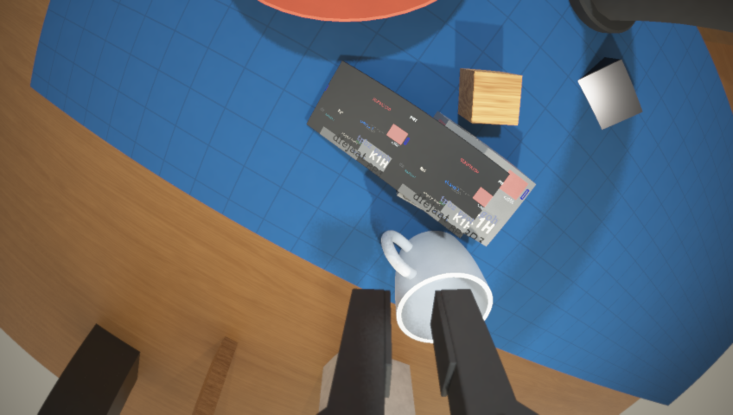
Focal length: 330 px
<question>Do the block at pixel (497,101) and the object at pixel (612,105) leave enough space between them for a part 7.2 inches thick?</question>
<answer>nope</answer>
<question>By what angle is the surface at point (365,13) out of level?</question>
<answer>approximately 54 deg</answer>
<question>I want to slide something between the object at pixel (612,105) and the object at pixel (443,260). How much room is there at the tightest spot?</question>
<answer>approximately 7.8 inches</answer>
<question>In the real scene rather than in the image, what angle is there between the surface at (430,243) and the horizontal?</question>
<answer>approximately 83 deg</answer>
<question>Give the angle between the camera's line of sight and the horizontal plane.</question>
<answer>approximately 63 deg</answer>
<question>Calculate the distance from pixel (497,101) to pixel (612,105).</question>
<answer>approximately 5.9 inches</answer>
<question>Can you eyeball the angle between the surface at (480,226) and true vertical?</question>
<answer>approximately 90 deg</answer>
